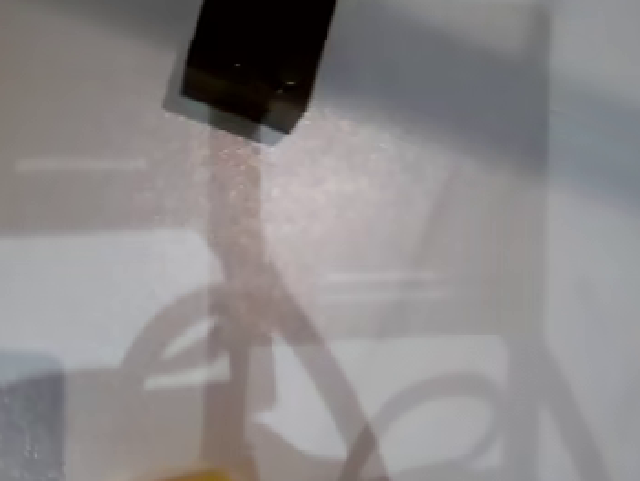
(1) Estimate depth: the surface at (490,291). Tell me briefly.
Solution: The camera is 12.2cm from the surface at (490,291).
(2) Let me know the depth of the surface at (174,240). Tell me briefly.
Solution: The surface at (174,240) sits about 10.9cm away.
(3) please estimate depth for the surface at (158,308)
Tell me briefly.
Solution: 10.7cm.
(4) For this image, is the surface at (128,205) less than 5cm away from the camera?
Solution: No.
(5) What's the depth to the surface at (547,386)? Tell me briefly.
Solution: Its depth is about 12.2cm.
